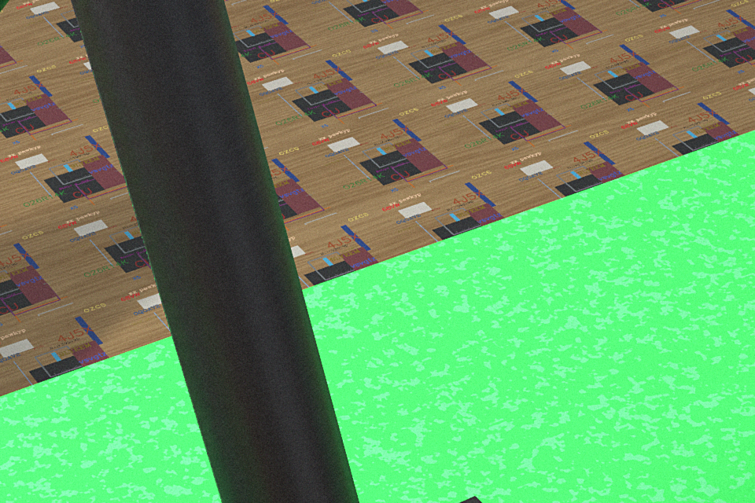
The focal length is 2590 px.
How far away from the viewer does point (461, 378) sit in centimeters? Just the number.
166.6
Point (237, 423) and point (598, 156): which one is nearer to the camera?
point (237, 423)
Tell me the distance from the viewpoint to point (465, 501). Give it in centimeters. Just the number.
154.5
how far between point (598, 156) and point (237, 423)
Give it in centimeters. Just the number.
218.1
Between point (216, 294) and point (201, 200), what's the distance in centimeters? Just the number.
4.3
Checking: how far is point (201, 200) from my camera right now in centimeters? Just the number.
103.1
How far is point (200, 254) from where the picture was taken in centimeters? Just the number.
104.2
Tell me the distance between the camera and point (216, 294). Give it in centimeters. Just the number.
105.0
